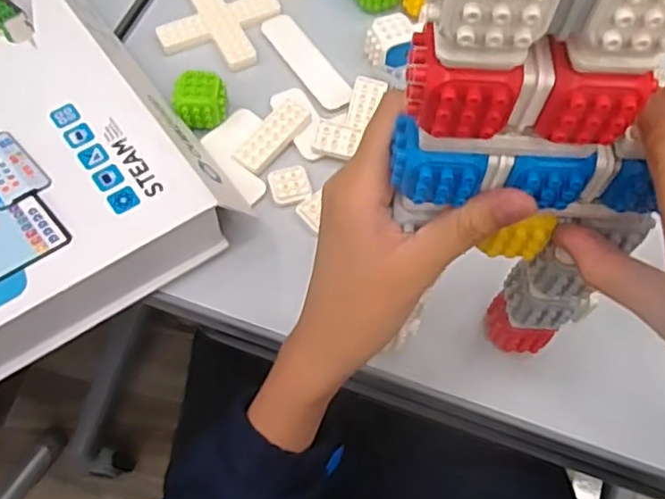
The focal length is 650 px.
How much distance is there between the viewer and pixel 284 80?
513 mm

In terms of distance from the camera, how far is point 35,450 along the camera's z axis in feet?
2.990

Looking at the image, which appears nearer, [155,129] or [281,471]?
[281,471]

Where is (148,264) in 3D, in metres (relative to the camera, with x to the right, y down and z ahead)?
(-0.113, 0.009, 0.396)

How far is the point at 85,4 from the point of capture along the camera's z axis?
511 millimetres

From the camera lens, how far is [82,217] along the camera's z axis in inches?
14.92

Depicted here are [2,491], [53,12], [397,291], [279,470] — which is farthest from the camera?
[2,491]

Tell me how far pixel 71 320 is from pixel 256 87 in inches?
9.10

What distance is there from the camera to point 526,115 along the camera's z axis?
221mm

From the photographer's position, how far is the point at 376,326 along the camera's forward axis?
0.943ft

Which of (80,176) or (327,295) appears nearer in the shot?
(327,295)

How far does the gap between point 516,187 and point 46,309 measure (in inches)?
10.20

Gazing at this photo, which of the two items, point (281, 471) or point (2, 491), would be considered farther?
point (2, 491)

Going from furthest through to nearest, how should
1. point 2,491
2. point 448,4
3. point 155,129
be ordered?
point 2,491
point 155,129
point 448,4

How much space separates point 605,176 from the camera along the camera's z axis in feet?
0.817

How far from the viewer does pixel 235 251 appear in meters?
0.436

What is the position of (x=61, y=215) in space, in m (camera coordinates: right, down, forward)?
(-0.161, -0.020, 0.380)

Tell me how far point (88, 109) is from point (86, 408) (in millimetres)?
575

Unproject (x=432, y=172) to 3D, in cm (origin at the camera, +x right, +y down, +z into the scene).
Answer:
(3.7, -2.9, 24.5)

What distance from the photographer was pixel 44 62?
43.5 cm

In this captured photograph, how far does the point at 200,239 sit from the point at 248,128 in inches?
4.43

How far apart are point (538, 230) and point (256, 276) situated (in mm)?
211

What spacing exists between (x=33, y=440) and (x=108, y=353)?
195mm
